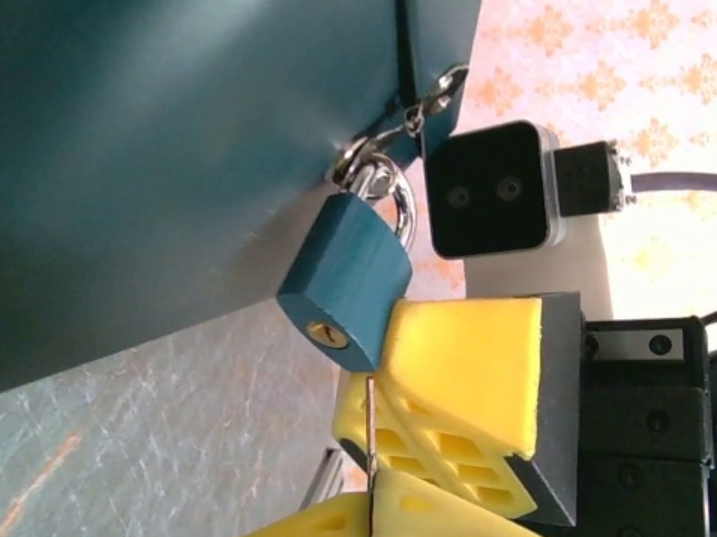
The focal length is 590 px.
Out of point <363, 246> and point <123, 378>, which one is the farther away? Point <123, 378> is the more distant one.
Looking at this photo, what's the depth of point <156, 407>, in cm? The depth is 27.9 cm.
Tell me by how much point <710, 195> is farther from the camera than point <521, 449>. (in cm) Just about 59.8 cm.
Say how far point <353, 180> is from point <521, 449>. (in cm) 6.1 cm
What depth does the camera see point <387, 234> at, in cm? That's 11.1 cm.
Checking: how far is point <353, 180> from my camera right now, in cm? 10.8 cm.
